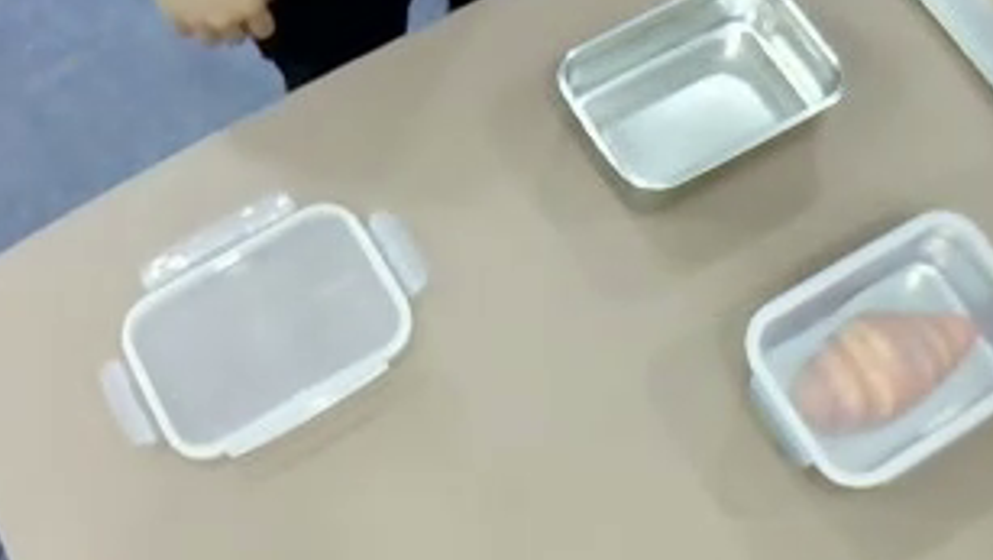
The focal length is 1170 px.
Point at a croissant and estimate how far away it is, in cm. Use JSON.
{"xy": [884, 360], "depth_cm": 75.4}
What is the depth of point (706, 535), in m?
0.75
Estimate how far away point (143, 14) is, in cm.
190.4
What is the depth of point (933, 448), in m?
0.71
